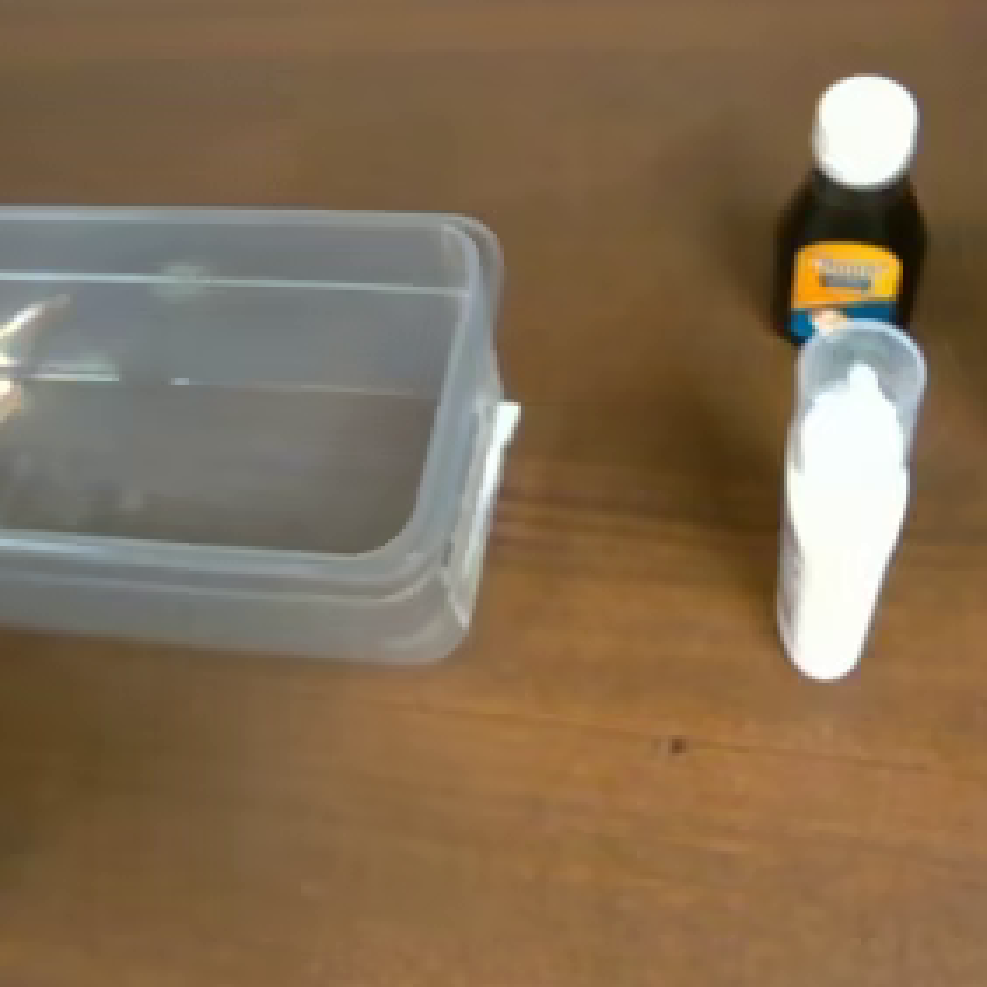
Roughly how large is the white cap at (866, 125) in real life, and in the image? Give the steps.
Physical size ≈ 3.6 cm
Edge pixels: (856, 188), (874, 78)
Size in the image = √((874 − 856)² + (188 − 78)²) = 111 px
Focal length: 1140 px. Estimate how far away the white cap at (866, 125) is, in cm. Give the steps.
Depth = focal length × physical size / size in the image = 1140 × 3.6 / 111 = 37.0 cm
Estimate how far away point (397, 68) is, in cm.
57.9
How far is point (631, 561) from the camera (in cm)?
41.3
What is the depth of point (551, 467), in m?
0.439
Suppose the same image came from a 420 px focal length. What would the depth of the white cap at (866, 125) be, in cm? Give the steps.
Depth = focal length × physical size / size in the image = 420 × 3.6 / 111 = 13.6 cm
